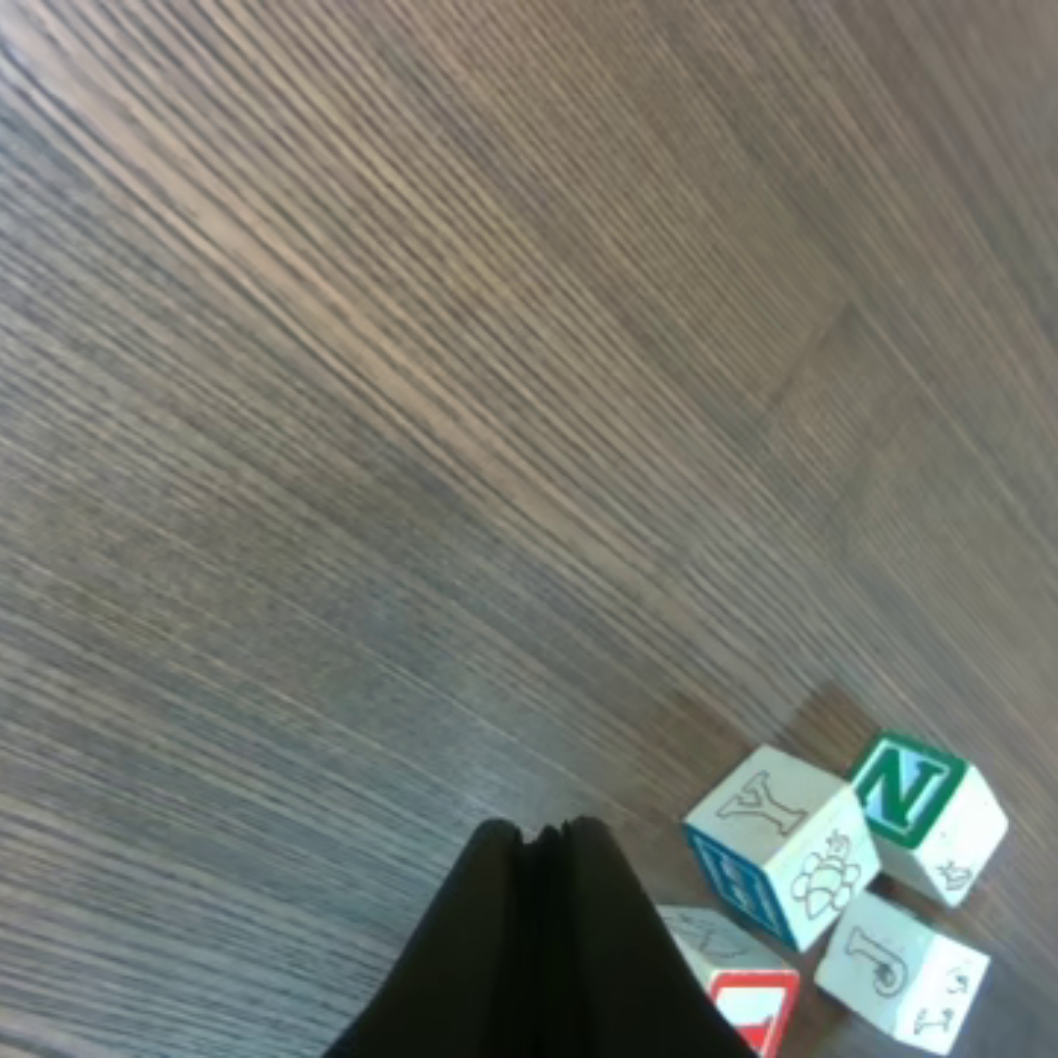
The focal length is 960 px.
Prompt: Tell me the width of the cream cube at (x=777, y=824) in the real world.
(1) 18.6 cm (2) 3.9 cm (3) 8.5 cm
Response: (2)

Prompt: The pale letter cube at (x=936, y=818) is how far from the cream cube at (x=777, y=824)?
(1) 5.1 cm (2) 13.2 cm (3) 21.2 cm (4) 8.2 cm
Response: (1)

